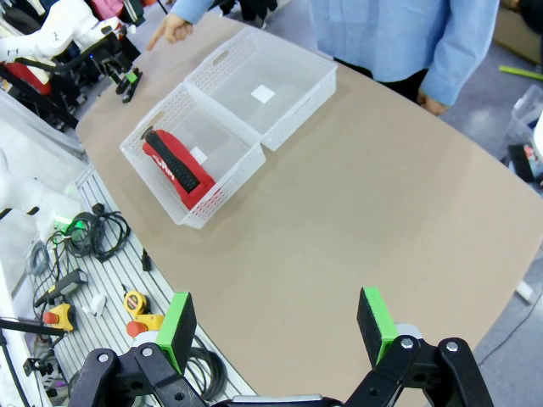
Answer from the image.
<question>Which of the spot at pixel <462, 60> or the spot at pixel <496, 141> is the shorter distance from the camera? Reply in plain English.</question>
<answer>The nearer one is the spot at pixel <462, 60>.</answer>
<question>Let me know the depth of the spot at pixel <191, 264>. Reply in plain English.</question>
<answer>57.6 centimetres or so.</answer>
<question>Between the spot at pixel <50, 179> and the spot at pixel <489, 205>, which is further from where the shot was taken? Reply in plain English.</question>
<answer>I'd go with the spot at pixel <50, 179>.</answer>
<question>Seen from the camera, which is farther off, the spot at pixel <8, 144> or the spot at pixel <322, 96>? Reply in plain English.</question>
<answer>The spot at pixel <8, 144> is further away.</answer>
